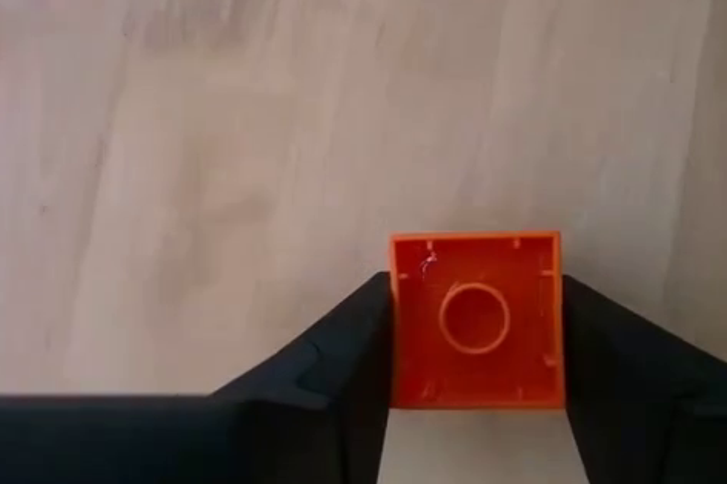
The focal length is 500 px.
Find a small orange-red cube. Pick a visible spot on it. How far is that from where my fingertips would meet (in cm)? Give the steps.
Where the fingertips would meet: at (474, 303), depth ≈ 11.0 cm
Small orange-red cube: at (475, 318), depth ≈ 9.2 cm
Ahead = object depth − fingertip depth = 9.2 − 11.0 = -1.8 cm
Right of the fingertips ≈ -0.1 cm
Down from the fingertips ≈ 0.0 cm
Total distance = √(ahead² + right² + down²) = √((-1.8)² + (-0.1)² + 0.0²) = 1.8 cm
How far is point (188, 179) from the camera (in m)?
0.124
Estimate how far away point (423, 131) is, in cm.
11.8
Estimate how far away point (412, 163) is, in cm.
11.8
